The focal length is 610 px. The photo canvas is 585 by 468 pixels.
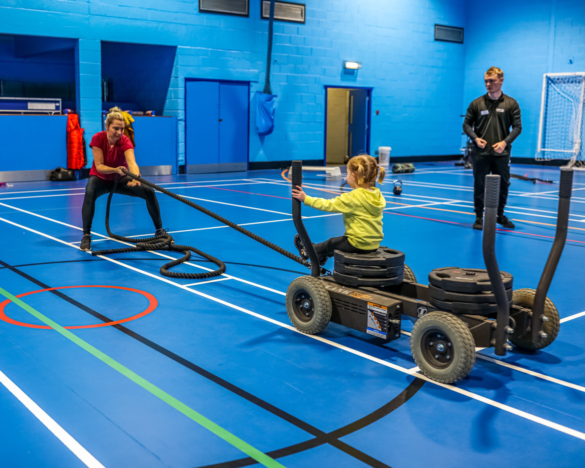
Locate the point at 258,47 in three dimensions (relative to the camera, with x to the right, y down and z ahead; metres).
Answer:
(-0.95, -5.26, 17.22)

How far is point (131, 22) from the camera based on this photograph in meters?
14.9

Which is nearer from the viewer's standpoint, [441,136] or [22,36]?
[22,36]

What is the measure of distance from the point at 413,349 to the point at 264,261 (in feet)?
9.61

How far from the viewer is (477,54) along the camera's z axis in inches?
880

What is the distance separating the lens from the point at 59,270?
570 cm

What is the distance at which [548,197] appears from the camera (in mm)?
12133

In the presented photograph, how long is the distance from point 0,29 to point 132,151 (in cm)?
845

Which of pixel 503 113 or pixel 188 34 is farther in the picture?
pixel 188 34

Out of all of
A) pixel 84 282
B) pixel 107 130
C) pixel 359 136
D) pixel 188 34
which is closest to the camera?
pixel 84 282

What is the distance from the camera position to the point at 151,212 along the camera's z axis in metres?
6.96

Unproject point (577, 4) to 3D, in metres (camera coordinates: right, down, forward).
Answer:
(9.08, -7.32, 19.45)

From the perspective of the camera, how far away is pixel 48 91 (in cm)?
1802

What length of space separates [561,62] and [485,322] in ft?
63.9

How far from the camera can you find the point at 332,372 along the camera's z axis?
137 inches

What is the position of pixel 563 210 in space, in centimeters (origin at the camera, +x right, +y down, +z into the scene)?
(143, -12, 324)

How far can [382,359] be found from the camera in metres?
3.69

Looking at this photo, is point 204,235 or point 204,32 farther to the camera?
point 204,32

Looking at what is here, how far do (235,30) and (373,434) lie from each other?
50.8 feet

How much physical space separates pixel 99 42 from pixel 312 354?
12920mm

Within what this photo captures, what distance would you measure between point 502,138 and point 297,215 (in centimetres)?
531

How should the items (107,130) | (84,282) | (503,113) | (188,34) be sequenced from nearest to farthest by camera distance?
(84,282), (107,130), (503,113), (188,34)

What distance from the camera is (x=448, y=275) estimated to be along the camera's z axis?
352 centimetres
